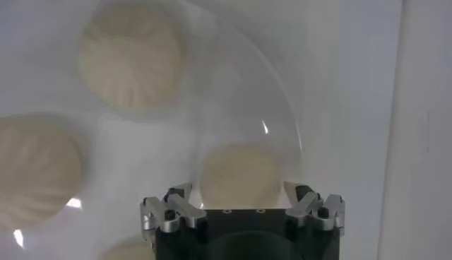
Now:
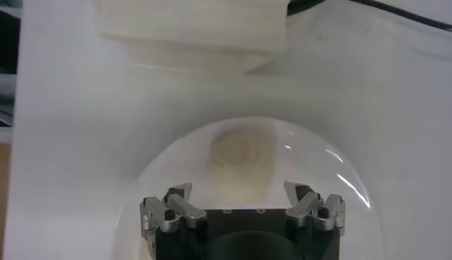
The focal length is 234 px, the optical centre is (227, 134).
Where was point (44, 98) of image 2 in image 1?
out of view
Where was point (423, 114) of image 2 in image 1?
[364, 47]
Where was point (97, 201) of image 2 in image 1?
out of view
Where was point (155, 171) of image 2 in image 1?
out of view
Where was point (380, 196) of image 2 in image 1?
[310, 132]
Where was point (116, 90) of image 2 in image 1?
out of view
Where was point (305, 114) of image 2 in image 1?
[234, 16]
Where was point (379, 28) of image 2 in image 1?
out of view
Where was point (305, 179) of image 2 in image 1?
[224, 97]
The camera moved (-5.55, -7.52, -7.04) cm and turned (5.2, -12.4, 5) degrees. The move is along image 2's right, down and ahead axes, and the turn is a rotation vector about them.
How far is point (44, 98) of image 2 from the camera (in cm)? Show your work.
In image 1: out of view, so can't triangulate
Estimated depth ≈ 27.8 cm
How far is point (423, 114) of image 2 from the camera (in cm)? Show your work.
In image 1: (364, 47)
Lens distortion: small
Without the rotation = (364, 47) rotated by (-5.2, 12.4, -5) degrees = (427, 43)
Shift in y = 43 - 114 = -71 px
Pixels from centre = 43 - 134 = -91 px
Depth = (focal length · move down - pixels from centre · move ahead) / shift = (234 · (-7.52) - (-91) · (-7.04)) / (-71) = (-1759.68 - 640.64) / (-71) = -2400.32 / (-71) = 33.8 cm
